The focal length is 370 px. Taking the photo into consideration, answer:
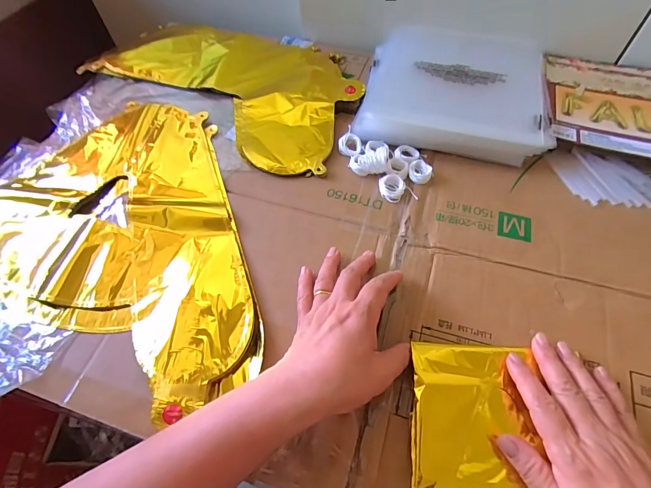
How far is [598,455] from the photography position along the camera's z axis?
251 millimetres

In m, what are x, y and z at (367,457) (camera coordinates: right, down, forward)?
(0.033, 0.169, 0.294)

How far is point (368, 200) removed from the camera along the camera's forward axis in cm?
42.1

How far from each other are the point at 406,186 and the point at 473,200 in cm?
7.5

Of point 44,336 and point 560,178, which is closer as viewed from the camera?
point 44,336

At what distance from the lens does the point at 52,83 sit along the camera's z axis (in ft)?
3.461

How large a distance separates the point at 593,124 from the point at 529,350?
12.17 inches

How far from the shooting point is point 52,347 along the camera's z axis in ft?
1.139

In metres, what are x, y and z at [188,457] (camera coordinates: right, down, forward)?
(-0.084, 0.131, 0.228)

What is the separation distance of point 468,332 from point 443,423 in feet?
0.277

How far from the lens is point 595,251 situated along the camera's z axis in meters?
0.374

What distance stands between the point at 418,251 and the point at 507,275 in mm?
87

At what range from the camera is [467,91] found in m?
0.481

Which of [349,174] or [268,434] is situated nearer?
[268,434]

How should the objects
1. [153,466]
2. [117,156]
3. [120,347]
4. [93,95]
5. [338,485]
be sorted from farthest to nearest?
[93,95] > [117,156] > [120,347] > [338,485] > [153,466]

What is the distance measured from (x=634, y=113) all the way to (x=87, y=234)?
2.168ft

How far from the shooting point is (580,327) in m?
0.332

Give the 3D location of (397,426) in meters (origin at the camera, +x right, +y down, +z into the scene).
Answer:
(0.058, 0.148, 0.301)

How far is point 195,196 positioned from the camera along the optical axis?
0.431 metres

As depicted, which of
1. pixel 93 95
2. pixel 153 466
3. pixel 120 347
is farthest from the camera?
pixel 93 95

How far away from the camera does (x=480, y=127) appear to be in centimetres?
43.9

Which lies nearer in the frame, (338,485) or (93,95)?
(338,485)

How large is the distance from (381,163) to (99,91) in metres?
0.443
